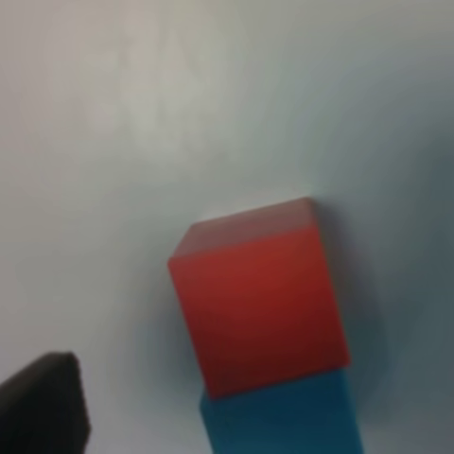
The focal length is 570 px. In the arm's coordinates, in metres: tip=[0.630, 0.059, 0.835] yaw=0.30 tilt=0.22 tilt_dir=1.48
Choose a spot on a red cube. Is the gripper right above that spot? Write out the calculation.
Red cube: at (250, 271)
Spot straight below the gripper: (287, 302)
Gap right in the image ≈ -0.011 m
Gap up in the image ≈ 0.009 m
Image right, in the arm's axes = (cos(yaw), sin(yaw)) = (cos(0.30), sin(0.30)) = (0.955, 0.296)
Image up, in the arm's axes = (-sin(yaw), cos(yaw)) = (-0.296, 0.955)
Move = gap right × image right + gap up × image up = -0.011 × (0.955, 0.296) + 0.009 × (-0.296, 0.955) = (-0.013, 0.005) m
Goal = tip + move = (0.630, 0.059) + (-0.013, 0.005) = (0.617, 0.064) m
Length of the move = √((-0.013)² + 0.005²) = 0.014 m
Lined up (within 0.02 m)? 0.014 < 0.02, so yes
